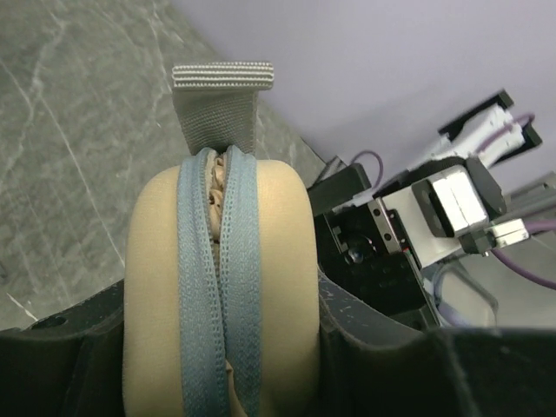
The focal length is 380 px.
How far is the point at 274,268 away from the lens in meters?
0.08

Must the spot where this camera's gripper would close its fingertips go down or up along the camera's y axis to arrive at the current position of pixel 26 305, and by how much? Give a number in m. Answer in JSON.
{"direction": "down", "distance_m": 0.093}

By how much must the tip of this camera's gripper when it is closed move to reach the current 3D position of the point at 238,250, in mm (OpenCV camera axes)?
(8, -9, -67)

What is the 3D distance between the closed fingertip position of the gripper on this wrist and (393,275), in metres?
0.17

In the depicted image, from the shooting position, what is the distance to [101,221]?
501mm

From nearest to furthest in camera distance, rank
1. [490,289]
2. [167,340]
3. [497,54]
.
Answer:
[167,340]
[497,54]
[490,289]

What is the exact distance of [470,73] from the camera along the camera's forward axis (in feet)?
2.16

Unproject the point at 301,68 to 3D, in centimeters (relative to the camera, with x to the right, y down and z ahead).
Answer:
(4.8, -28.9, 77.9)

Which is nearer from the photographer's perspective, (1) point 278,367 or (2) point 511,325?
(1) point 278,367

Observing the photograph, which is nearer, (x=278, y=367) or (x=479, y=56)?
(x=278, y=367)

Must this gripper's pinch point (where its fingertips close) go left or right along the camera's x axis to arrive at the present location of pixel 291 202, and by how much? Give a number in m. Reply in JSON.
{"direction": "right", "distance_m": 0.019}

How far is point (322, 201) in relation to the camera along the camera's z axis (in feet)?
0.95

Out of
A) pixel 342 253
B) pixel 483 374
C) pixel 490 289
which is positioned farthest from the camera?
pixel 490 289

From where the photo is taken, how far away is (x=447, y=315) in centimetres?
76.4

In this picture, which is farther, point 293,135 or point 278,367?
point 293,135

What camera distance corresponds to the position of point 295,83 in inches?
31.70

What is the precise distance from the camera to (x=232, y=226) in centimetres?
8.4

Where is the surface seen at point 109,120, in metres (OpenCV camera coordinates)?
(-0.266, -0.139, 0.575)

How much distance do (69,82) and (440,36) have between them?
60.7 centimetres

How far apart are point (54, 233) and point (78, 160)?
0.383 ft

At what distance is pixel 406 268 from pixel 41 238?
424mm

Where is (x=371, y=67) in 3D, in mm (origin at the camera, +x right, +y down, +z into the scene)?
(174, -266, 719)

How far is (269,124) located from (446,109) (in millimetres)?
337

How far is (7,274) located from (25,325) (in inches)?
2.51

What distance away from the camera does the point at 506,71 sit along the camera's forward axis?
638mm

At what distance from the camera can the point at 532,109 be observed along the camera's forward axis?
66.2 centimetres

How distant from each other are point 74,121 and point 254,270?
56.6 cm
